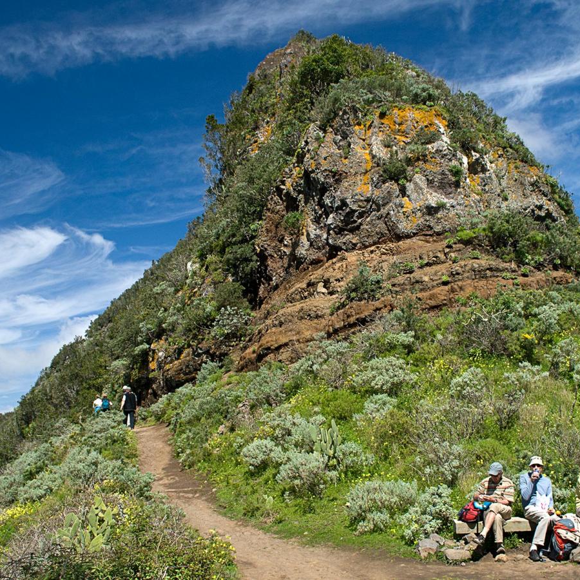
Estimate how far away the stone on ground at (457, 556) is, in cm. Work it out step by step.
Edges: (443, 555), (471, 555)
Physical size ≈ 34.7 cm
Apparent size = 471 − 443 = 28 px
Focal length ≈ 530 px
Depth = focal length × physical size ÷ apparent size = 530 × 34.7 ÷ 28 = 656.8 cm
